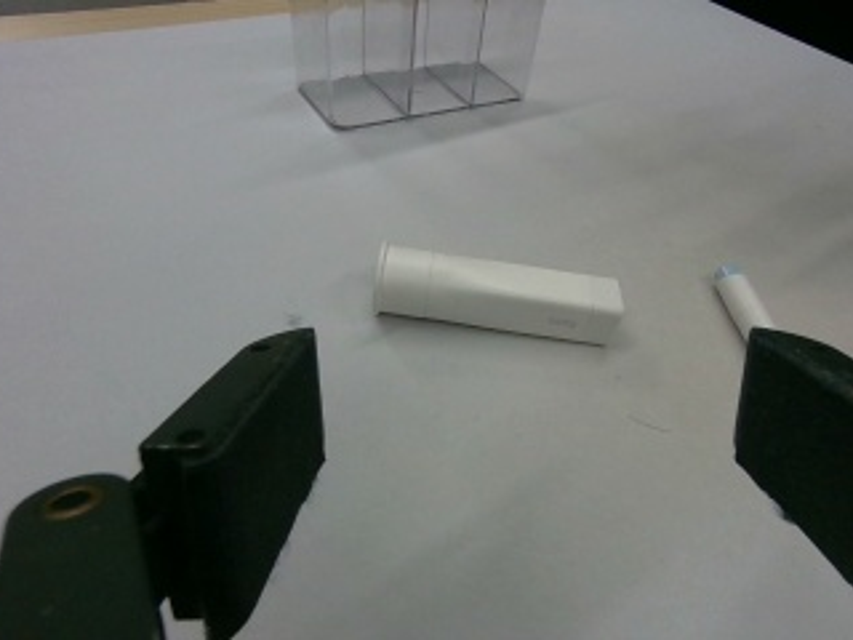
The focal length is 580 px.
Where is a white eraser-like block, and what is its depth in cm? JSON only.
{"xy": [518, 300], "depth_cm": 20.4}
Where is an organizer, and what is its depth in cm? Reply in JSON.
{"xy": [398, 60], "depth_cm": 29.2}
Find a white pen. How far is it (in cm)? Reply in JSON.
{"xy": [731, 284], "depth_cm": 24.1}
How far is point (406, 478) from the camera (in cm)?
16.9
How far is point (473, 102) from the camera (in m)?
0.338
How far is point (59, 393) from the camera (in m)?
0.171
